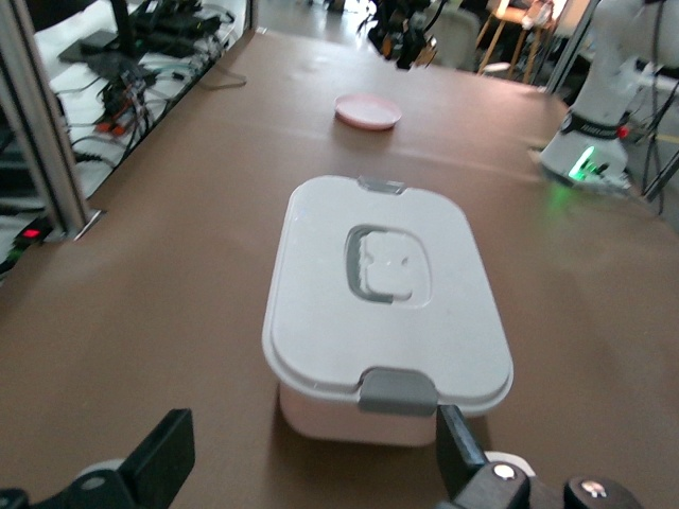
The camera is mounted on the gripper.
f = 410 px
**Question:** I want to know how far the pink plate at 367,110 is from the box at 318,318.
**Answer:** About 85.6 cm

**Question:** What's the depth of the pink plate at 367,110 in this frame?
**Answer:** About 110.2 cm

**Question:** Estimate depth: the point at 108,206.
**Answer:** About 66.9 cm

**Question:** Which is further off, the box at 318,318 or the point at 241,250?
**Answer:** The point at 241,250

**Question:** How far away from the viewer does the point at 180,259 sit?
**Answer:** About 61.2 cm

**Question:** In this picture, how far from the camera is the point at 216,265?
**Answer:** About 61.6 cm

